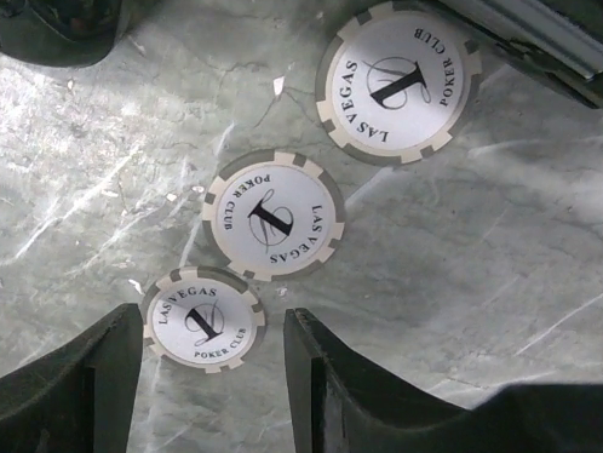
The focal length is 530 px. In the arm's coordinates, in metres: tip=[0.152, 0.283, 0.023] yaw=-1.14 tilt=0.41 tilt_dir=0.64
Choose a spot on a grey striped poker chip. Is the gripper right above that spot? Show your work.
Grey striped poker chip: at (200, 307)
Going straight down, the gripper lands at: (220, 290)
Gap right in the image ≈ -0.006 m
Gap up in the image ≈ -0.007 m
Image right, in the arm's axes = (cos(yaw), sin(yaw)) = (cos(-1.14), sin(-1.14)) = (0.418, -0.909)
Image up, in the arm's axes = (-sin(yaw), cos(yaw)) = (0.909, 0.418)
Move = gap right · image right + gap up · image up = -0.006 · (0.418, -0.909) + (-0.007) · (0.909, 0.418) = (-0.009, 0.003) m
New position = tip + move = (0.152, 0.283) + (-0.009, 0.003) = (0.143, 0.286) m
Length of the move = √((-0.009)² + 0.003²) = 0.009 m
Lined up (within 0.02 m)? 0.009 < 0.02, so yes
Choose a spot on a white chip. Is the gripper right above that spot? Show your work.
White chip: at (400, 67)
Going straight down, the gripper lands at: (220, 290)
Gap right in the image ≈ 0.045 m
Gap up in the image ≈ 0.066 m
Image right, in the arm's axes = (cos(yaw), sin(yaw)) = (cos(-1.14), sin(-1.14)) = (0.418, -0.909)
Image up, in the arm's axes = (-sin(yaw), cos(yaw)) = (0.909, 0.418)
Move = gap right · image right + gap up · image up = 0.045 · (0.418, -0.909) + 0.066 · (0.909, 0.418) = (0.079, -0.013) m
New position = tip + move = (0.152, 0.283) + (0.079, -0.013) = (0.231, 0.270) m
Length of the move = √(0.079² + (-0.013)²) = 0.080 m
Lined up (within 0.02 m)? 0.080 ≥ 0.02, so no
